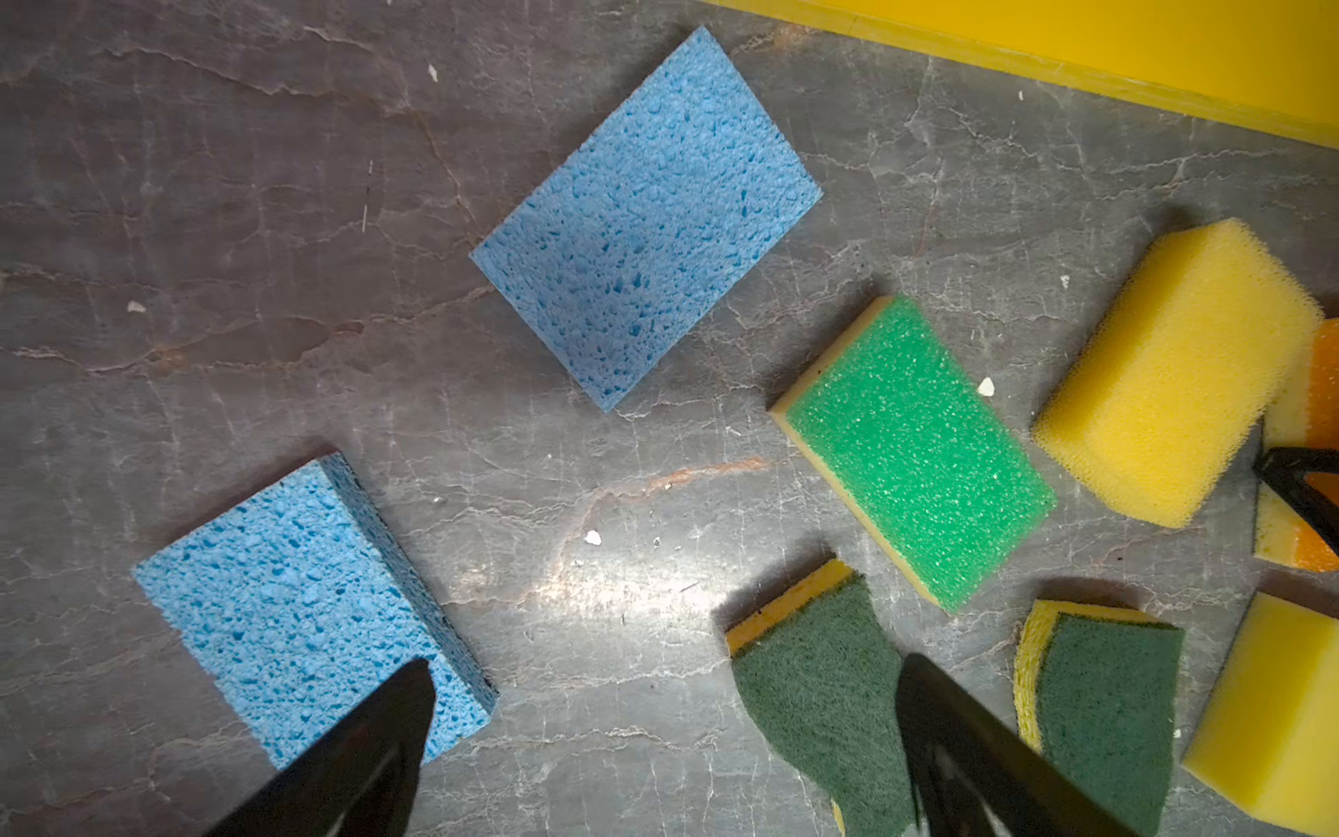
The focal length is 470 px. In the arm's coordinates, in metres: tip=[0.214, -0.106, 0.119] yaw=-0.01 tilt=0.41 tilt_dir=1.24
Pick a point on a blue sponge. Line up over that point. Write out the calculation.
Blue sponge: at (685, 187)
Going straight down, the gripper lands at: (631, 517)
Error right in the picture: about 0.022 m
Error up in the picture: about 0.125 m
Picture right, in the arm's axes = (cos(yaw), sin(yaw)) = (cos(-0.01), sin(-0.01)) = (1.000, -0.010)
Picture up, in the arm's axes = (-sin(yaw), cos(yaw)) = (0.010, 1.000)
Move = error right * picture right + error up * picture up = 0.022 * (1.000, -0.010) + 0.125 * (0.010, 1.000) = (0.023, 0.125) m
Goal = tip + move = (0.214, -0.106) + (0.023, 0.125) = (0.237, 0.019) m
Distance to move = sqrt(0.023^2 + 0.125^2) = 0.127 m
Lined up before moving (within 0.02 m)? 0.127 >= 0.02, so no
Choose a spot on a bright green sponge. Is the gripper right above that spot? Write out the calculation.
Bright green sponge: at (886, 413)
Going straight down, the gripper lands at: (631, 517)
Error right in the picture: about 0.103 m
Error up in the picture: about 0.042 m
Picture right, in the arm's axes = (cos(yaw), sin(yaw)) = (cos(-0.01), sin(-0.01)) = (1.000, -0.010)
Picture up, in the arm's axes = (-sin(yaw), cos(yaw)) = (0.010, 1.000)
Move = error right * picture right + error up * picture up = 0.103 * (1.000, -0.010) + 0.042 * (0.010, 1.000) = (0.103, 0.041) m
Goal = tip + move = (0.214, -0.106) + (0.103, 0.041) = (0.317, -0.065) m
Distance to move = sqrt(0.103^2 + 0.041^2) = 0.111 m
Lined up (within 0.02 m)? 0.111 >= 0.02, so no
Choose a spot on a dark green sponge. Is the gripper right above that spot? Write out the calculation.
Dark green sponge: at (1109, 667)
Going straight down, the gripper lands at: (631, 517)
Error right in the picture: about 0.214 m
Error up in the picture: about -0.068 m
Picture right, in the arm's axes = (cos(yaw), sin(yaw)) = (cos(-0.01), sin(-0.01)) = (1.000, -0.010)
Picture up, in the arm's axes = (-sin(yaw), cos(yaw)) = (0.010, 1.000)
Move = error right * picture right + error up * picture up = 0.214 * (1.000, -0.010) + (-0.068) * (0.010, 1.000) = (0.213, -0.070) m
Goal = tip + move = (0.214, -0.106) + (0.213, -0.070) = (0.427, -0.176) m
Distance to move = sqrt(0.213^2 + (-0.070)^2) = 0.224 m
Lined up (within 0.02 m)? 0.224 >= 0.02, so no
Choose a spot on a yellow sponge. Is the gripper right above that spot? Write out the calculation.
Yellow sponge: at (1201, 338)
Going straight down, the gripper lands at: (631, 517)
Error right in the picture: about 0.242 m
Error up in the picture: about 0.070 m
Picture right, in the arm's axes = (cos(yaw), sin(yaw)) = (cos(-0.01), sin(-0.01)) = (1.000, -0.010)
Picture up, in the arm's axes = (-sin(yaw), cos(yaw)) = (0.010, 1.000)
Move = error right * picture right + error up * picture up = 0.242 * (1.000, -0.010) + 0.070 * (0.010, 1.000) = (0.243, 0.068) m
Goal = tip + move = (0.214, -0.106) + (0.243, 0.068) = (0.457, -0.038) m
Distance to move = sqrt(0.243^2 + 0.068^2) = 0.252 m
Lined up (within 0.02 m)? 0.252 >= 0.02, so no
